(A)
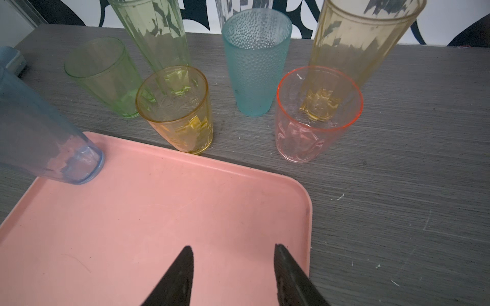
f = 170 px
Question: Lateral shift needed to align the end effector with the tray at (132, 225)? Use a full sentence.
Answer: I need to move sideways to line up with the tray at (132, 225), and the move is 130 millimetres to the left.

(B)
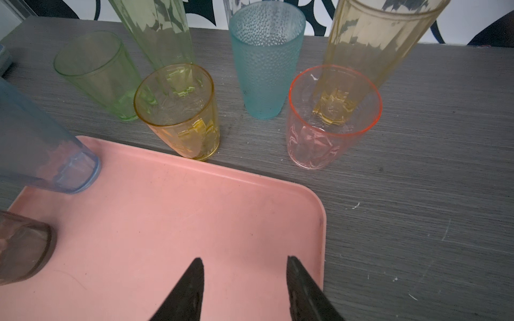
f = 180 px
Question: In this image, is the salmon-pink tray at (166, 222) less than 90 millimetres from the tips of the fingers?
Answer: no

